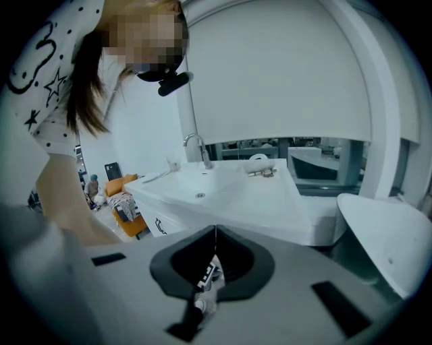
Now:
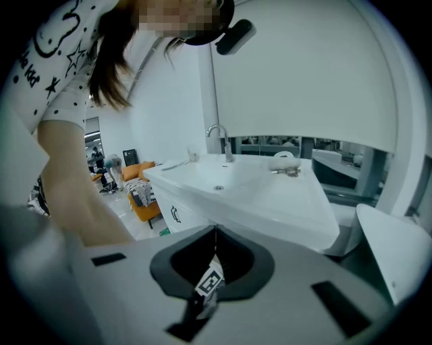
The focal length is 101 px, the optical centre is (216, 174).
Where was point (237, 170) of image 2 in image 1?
[216, 176]
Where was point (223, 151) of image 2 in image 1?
[202, 159]
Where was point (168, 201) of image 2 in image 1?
[152, 214]
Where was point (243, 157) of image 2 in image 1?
[221, 163]
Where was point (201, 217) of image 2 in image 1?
[185, 227]
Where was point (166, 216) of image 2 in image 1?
[152, 229]
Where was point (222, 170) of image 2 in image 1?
[202, 177]
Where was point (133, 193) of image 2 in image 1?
[117, 208]
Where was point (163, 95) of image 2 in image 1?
[141, 106]
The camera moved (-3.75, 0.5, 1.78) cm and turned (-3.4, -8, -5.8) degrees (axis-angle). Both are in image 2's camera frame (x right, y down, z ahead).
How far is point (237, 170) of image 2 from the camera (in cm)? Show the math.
In image 1: (216, 176)
Lens distortion: small
With the camera's turn undone = (216, 176) rotated by (3.4, 8, 5.8) degrees = (230, 171)
Shift in x = 230 − 237 = -7 px, too small to triangulate
Estimated depth ≈ 61.4 cm
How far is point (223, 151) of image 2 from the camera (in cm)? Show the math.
In image 1: (202, 159)
Lens distortion: small
With the camera's turn undone = (202, 159) rotated by (3.4, 8, 5.8) degrees = (218, 152)
Shift in x = 218 − 223 = -5 px, too small to triangulate
Estimated depth ≈ 108.1 cm
